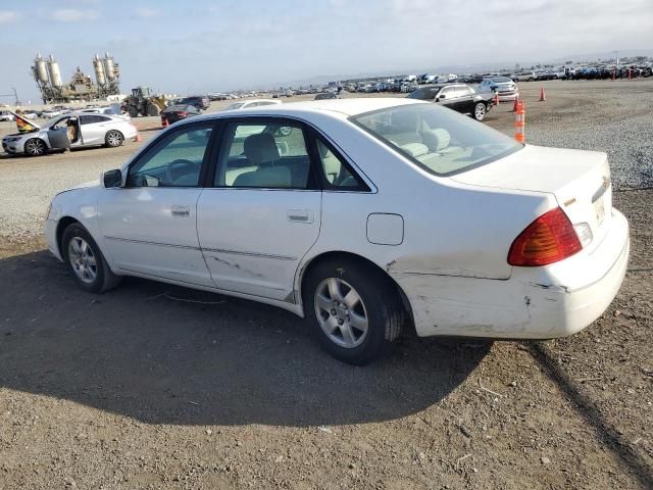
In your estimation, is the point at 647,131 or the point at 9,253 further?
the point at 647,131

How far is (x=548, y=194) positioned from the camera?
2928mm

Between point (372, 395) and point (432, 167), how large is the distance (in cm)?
139

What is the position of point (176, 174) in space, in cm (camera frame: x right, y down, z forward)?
(-119, -56, 454)

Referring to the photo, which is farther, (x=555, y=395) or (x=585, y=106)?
(x=585, y=106)

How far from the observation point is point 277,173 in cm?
394

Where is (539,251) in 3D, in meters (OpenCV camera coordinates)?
(1.07, 0.03, 2.89)

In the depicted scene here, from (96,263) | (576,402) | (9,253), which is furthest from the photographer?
(9,253)

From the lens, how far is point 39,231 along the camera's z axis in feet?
27.6

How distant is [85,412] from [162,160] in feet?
6.92

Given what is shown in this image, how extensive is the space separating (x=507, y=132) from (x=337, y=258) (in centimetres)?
1641

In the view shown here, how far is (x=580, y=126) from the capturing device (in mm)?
17281

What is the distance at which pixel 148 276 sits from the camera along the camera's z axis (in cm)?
489

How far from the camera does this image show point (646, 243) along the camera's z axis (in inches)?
216

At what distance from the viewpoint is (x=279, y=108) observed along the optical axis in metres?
4.11

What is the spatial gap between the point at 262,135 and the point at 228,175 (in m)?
0.38

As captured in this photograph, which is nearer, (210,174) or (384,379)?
(384,379)

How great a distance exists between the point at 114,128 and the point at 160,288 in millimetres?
19273

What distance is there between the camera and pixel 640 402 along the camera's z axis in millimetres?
3086

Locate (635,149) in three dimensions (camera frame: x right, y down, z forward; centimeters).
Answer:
(581, -180, 1079)

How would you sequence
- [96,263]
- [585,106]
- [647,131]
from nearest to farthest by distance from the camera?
[96,263] < [647,131] < [585,106]

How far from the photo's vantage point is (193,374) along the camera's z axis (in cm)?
384

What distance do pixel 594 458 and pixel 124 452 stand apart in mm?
2385
